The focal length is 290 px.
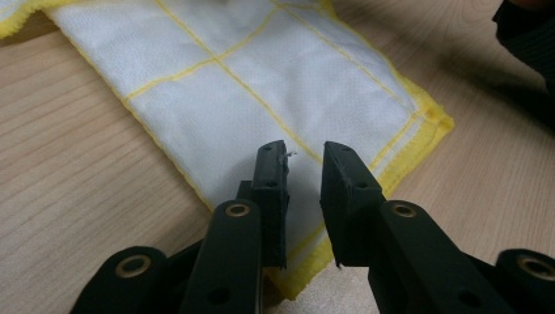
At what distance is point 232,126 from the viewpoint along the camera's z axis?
0.123 meters

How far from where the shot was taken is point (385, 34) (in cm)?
19.2

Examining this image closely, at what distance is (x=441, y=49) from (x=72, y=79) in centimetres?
22.4

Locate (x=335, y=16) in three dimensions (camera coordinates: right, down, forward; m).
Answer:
(0.038, -0.092, 0.185)

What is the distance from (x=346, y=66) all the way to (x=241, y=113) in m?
0.066

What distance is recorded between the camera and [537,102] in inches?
7.86

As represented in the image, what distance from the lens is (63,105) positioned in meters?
0.109

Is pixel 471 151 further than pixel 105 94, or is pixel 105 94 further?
pixel 471 151

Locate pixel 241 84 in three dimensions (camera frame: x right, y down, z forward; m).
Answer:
(-0.017, -0.035, 0.137)

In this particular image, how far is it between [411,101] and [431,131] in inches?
0.77

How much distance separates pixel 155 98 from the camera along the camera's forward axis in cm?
11.9

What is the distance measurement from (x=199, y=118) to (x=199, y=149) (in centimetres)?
1.5

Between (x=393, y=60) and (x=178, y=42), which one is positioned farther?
(x=393, y=60)

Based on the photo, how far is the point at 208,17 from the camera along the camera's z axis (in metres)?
0.152

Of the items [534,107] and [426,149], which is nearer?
[426,149]

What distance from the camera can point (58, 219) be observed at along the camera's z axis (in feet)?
0.299

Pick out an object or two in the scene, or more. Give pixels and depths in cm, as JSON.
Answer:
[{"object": "cloth", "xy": [262, 72], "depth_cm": 14.4}]

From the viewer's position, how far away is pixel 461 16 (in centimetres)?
23.5
